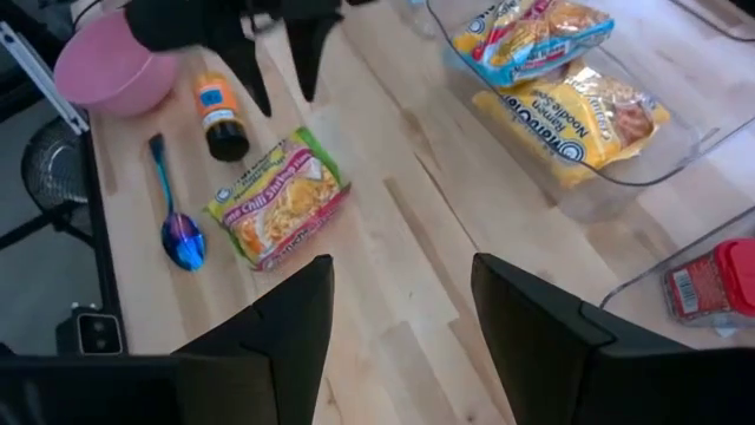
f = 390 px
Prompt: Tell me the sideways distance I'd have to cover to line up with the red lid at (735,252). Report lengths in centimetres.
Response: Compared with the fingertips, the red lid at (735,252) sits off to the side by 21.4 centimetres to the right.

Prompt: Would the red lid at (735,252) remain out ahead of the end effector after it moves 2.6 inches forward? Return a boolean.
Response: true

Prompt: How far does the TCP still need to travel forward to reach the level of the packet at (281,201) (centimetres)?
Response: Depth-wise, along the approach, the packet at (281,201) lies in front of the fingers by 25.8 centimetres.

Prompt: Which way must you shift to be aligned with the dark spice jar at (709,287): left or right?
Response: Compared with the jaws, the dark spice jar at (709,287) is off to the right.

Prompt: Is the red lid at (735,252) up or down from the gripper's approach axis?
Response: In the gripper's frame, pointing straight at the red lid at (735,252) requires the gripper to move down.

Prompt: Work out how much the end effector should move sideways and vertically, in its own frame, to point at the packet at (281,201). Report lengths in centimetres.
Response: The alignment correction needed for the packet at (281,201) in gripper coordinates is 10.3 centimetres to the left and 6.8 centimetres down.

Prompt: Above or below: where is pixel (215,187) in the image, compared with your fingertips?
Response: In the image, pixel (215,187) is above the fingertips.

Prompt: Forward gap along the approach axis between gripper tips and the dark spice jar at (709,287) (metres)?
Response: In the pointing direction, the distance still to close between the jaws and the dark spice jar at (709,287) is 0.125 metres.

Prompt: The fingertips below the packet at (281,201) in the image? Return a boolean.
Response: True.

